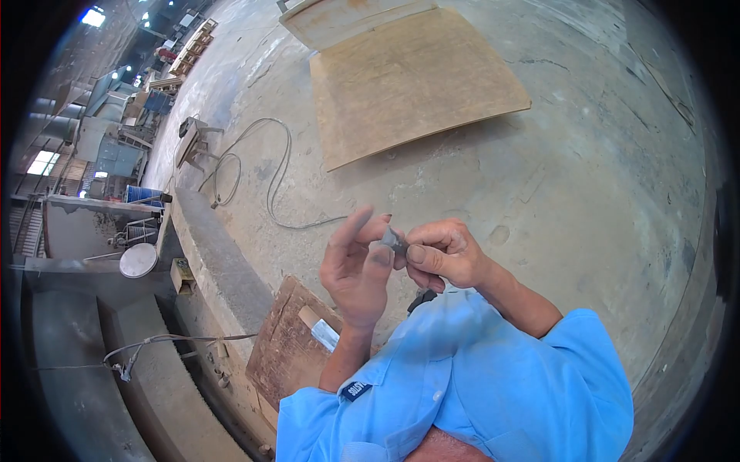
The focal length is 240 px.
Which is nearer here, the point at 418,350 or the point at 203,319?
the point at 418,350

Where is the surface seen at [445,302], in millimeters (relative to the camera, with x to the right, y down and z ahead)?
(142, 113, 416)

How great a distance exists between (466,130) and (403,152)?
42.8cm

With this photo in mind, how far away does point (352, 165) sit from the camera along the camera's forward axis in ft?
5.034

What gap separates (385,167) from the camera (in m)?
1.462

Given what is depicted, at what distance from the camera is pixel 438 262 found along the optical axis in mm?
220

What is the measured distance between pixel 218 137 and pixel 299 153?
1449mm

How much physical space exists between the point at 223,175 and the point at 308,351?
7.130ft

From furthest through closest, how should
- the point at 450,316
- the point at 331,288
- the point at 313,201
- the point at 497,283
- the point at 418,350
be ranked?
the point at 313,201 → the point at 450,316 → the point at 418,350 → the point at 497,283 → the point at 331,288

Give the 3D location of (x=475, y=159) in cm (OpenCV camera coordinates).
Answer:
(62.2, -48.6, 124.5)

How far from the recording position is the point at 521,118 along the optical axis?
3.582 ft

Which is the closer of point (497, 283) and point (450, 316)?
point (497, 283)

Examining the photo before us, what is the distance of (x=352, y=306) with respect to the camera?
8.83 inches

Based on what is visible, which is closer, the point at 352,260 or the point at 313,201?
the point at 352,260

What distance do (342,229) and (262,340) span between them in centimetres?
100.1

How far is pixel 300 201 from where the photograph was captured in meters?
1.702

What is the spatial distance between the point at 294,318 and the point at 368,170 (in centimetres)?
101.9

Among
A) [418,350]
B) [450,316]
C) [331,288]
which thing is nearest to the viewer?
[331,288]

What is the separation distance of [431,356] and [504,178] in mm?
1272

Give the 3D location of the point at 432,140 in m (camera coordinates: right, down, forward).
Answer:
(0.392, -0.633, 1.341)

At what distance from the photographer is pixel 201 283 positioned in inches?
56.44

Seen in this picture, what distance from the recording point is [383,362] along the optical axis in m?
0.262

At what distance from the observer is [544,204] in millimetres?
1054
